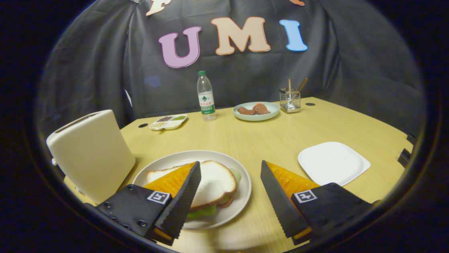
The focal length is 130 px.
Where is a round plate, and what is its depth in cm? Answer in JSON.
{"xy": [262, 118], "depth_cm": 50.6}
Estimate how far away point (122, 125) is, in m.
0.641
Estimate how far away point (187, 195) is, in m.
0.086
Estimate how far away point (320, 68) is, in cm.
79.1
